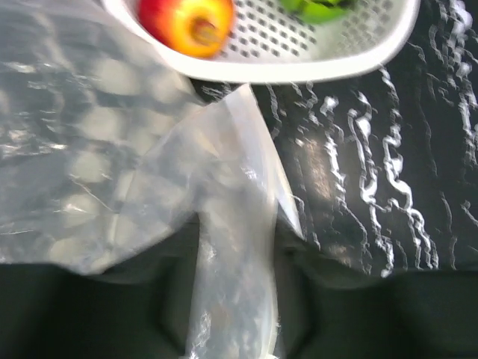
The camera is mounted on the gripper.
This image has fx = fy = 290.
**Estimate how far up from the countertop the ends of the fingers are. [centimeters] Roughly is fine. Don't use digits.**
Fourteen centimetres

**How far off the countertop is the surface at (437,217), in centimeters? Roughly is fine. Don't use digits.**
Zero centimetres

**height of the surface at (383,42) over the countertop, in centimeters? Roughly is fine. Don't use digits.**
Eight centimetres

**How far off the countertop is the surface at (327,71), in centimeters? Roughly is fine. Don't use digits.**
Nine centimetres

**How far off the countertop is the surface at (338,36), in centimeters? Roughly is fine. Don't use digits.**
Two centimetres

